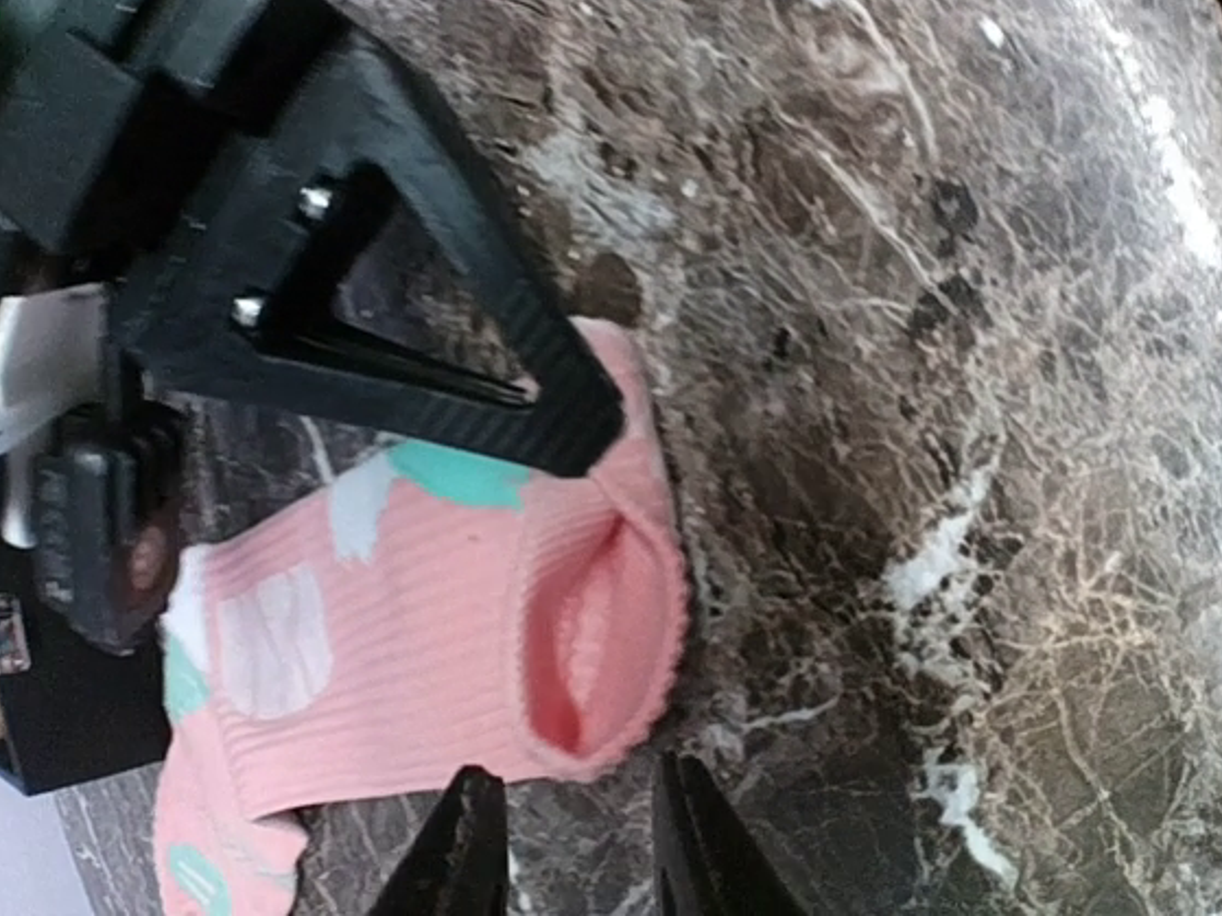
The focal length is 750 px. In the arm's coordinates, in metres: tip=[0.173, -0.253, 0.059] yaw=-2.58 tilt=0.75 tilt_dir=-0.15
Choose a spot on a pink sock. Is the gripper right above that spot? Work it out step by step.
Pink sock: at (447, 611)
Where the gripper would land: (727, 688)
Offset right in the picture: about -0.064 m
Offset up in the picture: about 0.009 m
Picture right, in the arm's axes = (cos(yaw), sin(yaw)) = (cos(-2.58), sin(-2.58)) = (-0.846, -0.533)
Picture up, in the arm's axes = (-sin(yaw), cos(yaw)) = (0.533, -0.846)
Move = offset right * picture right + offset up * picture up = -0.064 * (-0.846, -0.533) + 0.009 * (0.533, -0.846) = (0.059, 0.026) m
Target = tip + move = (0.173, -0.253) + (0.059, 0.026) = (0.232, -0.227) m
Length of the move = sqrt(0.059^2 + 0.026^2) = 0.064 m
Lined up (within 0.02 m)? 0.064 >= 0.02, so no
